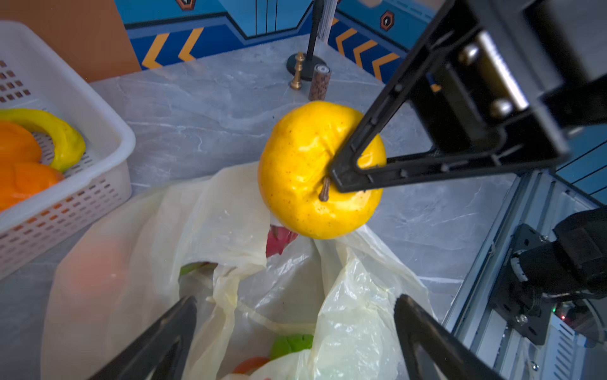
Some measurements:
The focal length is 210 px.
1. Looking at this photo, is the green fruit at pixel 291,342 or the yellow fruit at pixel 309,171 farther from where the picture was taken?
The green fruit.
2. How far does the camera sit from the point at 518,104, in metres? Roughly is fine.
0.07 m.
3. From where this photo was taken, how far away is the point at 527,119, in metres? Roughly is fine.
0.07 m.
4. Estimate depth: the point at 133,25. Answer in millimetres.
436 mm.
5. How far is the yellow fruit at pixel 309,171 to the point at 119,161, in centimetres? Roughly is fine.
23 cm.
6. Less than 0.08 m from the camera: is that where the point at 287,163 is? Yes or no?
No.
